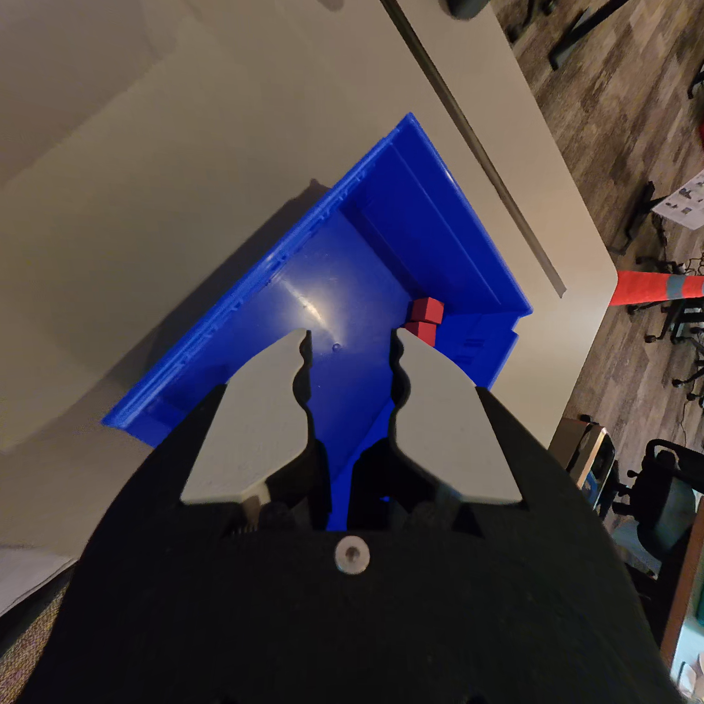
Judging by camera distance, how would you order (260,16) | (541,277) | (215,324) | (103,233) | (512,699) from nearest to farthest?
1. (512,699)
2. (215,324)
3. (103,233)
4. (260,16)
5. (541,277)

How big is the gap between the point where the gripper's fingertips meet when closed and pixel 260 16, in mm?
324

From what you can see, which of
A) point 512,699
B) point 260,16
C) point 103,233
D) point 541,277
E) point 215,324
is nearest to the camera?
point 512,699

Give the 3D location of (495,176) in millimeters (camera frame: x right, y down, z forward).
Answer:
(203, -248, 417)

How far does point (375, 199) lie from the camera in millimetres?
293

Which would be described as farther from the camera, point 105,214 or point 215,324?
point 105,214

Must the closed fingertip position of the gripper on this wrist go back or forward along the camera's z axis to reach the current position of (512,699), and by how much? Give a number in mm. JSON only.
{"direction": "back", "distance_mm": 108}

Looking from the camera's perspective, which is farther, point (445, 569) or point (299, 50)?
point (299, 50)

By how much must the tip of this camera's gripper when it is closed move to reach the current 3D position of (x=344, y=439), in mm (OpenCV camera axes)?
(-8, 102, 171)

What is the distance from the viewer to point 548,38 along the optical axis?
163.6 centimetres

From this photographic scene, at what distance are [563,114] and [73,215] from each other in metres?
2.449

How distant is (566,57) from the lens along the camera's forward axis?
1713mm

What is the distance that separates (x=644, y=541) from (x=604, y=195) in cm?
205.9

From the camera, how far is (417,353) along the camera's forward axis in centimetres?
10.9

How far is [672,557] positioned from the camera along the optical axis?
1.077 meters

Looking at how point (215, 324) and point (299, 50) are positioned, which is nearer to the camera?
point (215, 324)

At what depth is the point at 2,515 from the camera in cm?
19.6

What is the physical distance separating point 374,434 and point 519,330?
293 millimetres

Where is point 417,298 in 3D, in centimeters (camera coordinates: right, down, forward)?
(7.9, -6.5, 35.6)

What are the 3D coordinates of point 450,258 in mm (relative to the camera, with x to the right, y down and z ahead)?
(100, -95, 300)

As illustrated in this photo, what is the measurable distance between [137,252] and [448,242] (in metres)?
0.267

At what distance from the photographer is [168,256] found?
0.237 metres

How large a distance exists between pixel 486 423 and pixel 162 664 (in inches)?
3.04

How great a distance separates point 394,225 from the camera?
0.307 meters

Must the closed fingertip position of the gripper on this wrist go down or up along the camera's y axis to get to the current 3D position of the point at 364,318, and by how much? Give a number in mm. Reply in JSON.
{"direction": "up", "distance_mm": 29}

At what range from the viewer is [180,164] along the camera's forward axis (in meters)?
0.238

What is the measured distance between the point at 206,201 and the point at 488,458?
0.918ft
